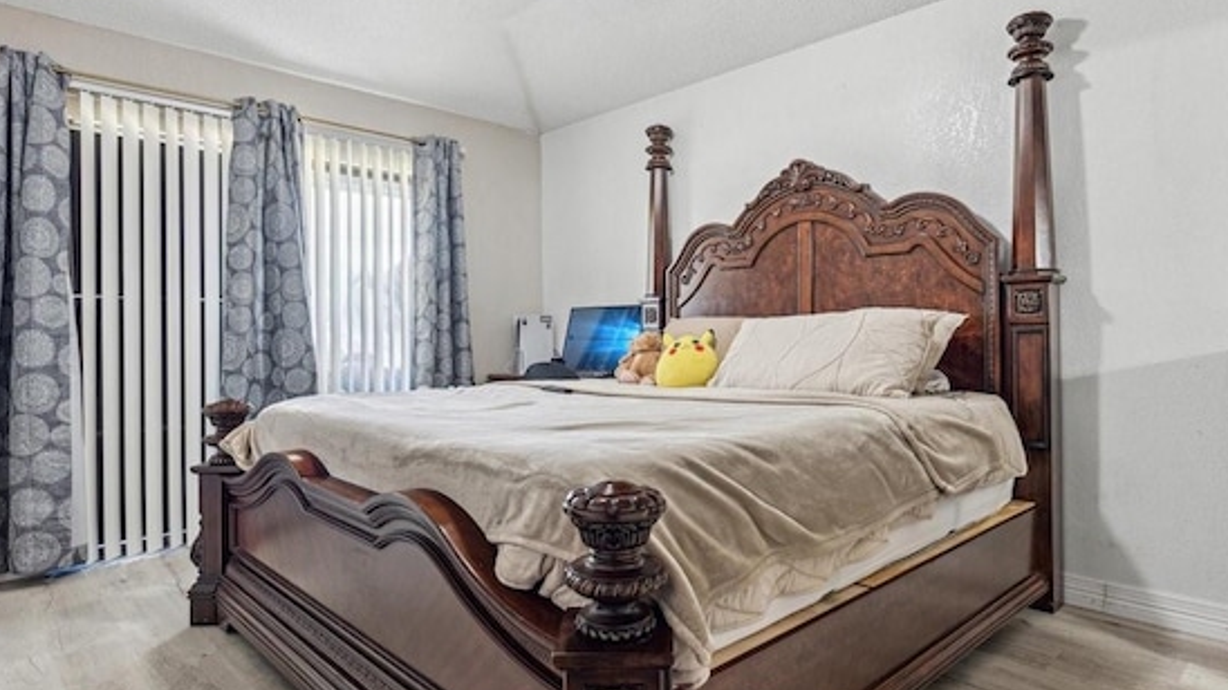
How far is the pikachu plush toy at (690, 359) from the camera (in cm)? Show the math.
Opposite edges: (656, 362), (719, 362)
Actual size ≈ 27.0 cm
Size in pixels = 719 - 656 = 63 px
Focal length ≈ 710 px
Distance = focal length · actual size / size in pixels = 710 · 27.0 / 63 = 304.3 cm
